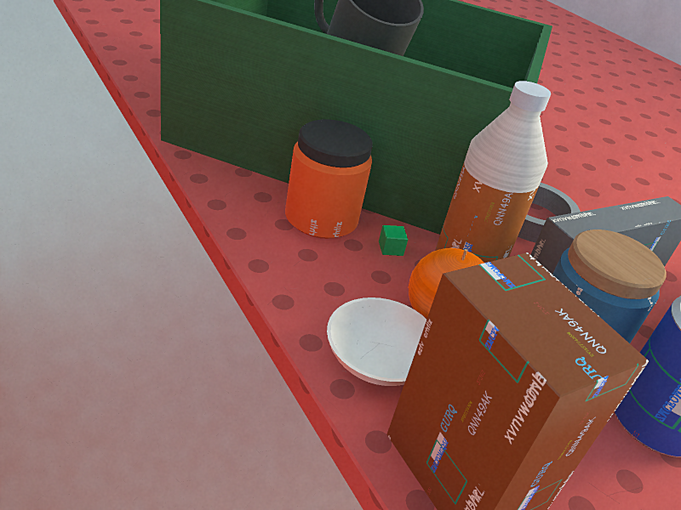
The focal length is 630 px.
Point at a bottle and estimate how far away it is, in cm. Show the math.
Location: (499, 178)
Edge pixels: (464, 160), (539, 184)
Apparent span = √((539 − 464)² + (184 − 160)²) = 79 px
True span ≈ 6.6 cm
Depth = focal length × true span / apparent span = 630 × 6.6 / 79 = 52.6 cm
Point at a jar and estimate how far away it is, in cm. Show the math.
Location: (328, 178)
Edge pixels: (316, 236), (339, 120)
Apparent span = √((339 − 316)² + (236 − 120)²) = 118 px
True span ≈ 11.6 cm
Depth = focal length × true span / apparent span = 630 × 11.6 / 118 = 61.9 cm
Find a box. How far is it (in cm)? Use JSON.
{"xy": [507, 388], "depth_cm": 33.5}
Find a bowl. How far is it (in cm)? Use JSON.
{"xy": [375, 339], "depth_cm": 52.9}
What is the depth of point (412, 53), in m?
0.83
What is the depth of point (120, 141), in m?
2.02
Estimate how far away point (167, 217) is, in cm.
175.0
